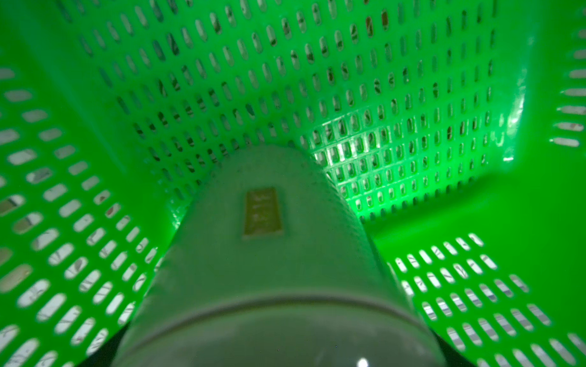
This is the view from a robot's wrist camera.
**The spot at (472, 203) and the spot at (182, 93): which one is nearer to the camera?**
the spot at (182, 93)

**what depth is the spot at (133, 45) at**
8.2 centimetres

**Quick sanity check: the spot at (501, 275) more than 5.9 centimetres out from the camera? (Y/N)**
Y

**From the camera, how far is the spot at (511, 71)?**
10.3 centimetres

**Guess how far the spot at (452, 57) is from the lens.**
9.8 centimetres

